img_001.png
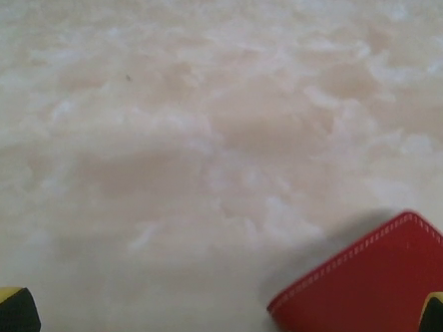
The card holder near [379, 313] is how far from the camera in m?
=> Approx. 0.141 metres.
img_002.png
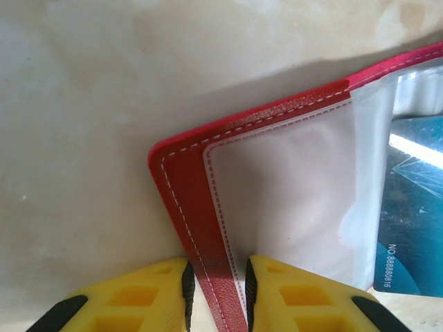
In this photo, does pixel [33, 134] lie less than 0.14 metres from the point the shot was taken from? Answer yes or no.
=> Yes.
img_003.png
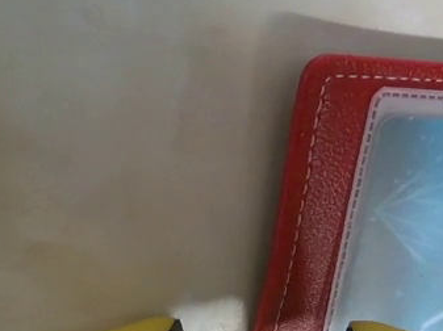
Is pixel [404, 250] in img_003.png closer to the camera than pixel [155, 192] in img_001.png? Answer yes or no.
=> Yes.
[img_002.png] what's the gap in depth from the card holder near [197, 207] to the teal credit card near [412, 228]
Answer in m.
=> Approx. 0.025 metres.
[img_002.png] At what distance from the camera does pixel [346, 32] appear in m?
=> Approx. 0.075 metres.
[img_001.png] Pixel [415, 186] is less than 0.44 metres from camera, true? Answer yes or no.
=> Yes.
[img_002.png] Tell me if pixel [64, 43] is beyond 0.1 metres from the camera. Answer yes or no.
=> No.
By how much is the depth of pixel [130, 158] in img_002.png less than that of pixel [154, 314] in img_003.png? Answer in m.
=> 0.023 metres.
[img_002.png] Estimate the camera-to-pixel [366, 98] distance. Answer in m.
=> Approx. 0.079 metres.
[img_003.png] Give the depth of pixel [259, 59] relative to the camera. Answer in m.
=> Approx. 0.085 metres.
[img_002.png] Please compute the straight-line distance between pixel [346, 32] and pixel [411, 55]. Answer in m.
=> Approx. 0.022 metres.
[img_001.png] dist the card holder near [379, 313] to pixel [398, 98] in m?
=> Approx. 0.147 metres.
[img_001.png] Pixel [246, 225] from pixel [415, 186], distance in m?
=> Approx. 0.089 metres.
